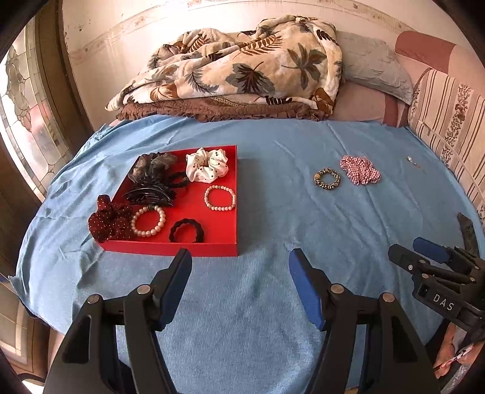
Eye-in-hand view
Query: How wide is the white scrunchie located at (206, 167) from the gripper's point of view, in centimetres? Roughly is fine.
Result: Just about 8 centimetres.
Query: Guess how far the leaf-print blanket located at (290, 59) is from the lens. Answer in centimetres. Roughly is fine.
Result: Roughly 42 centimetres from the viewpoint.
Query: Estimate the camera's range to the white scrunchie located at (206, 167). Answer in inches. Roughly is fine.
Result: That's 13 inches.
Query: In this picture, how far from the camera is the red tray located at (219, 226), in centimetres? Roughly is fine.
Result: Looks like 28 centimetres.
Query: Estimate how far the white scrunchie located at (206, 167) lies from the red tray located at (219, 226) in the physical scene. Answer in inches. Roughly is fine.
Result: Close to 5 inches.
